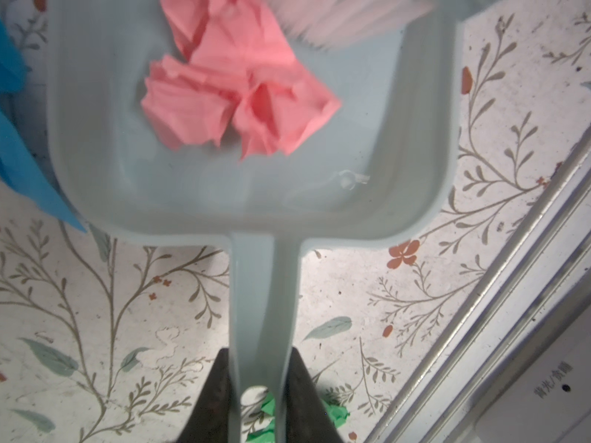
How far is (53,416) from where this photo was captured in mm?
125

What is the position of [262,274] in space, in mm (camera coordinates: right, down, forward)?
(-11, 16, 77)

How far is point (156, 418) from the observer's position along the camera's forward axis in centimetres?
14.3

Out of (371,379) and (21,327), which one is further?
(371,379)

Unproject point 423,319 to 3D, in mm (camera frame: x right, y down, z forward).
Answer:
(77, 57, 168)

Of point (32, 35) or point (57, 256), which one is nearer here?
point (32, 35)

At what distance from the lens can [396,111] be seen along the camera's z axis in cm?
10.5

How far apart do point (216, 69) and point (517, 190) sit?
0.535 feet

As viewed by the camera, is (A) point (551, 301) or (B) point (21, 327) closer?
(B) point (21, 327)

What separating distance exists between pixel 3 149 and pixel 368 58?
0.464ft

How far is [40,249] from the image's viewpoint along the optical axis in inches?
3.82

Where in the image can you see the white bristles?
(345, 19)

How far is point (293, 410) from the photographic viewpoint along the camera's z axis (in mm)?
69

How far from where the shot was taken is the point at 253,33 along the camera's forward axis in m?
0.071

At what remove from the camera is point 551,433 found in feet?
0.583

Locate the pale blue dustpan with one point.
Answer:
(249, 183)

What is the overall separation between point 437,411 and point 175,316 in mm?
201

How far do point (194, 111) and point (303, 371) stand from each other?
8.3 centimetres

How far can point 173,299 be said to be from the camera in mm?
121
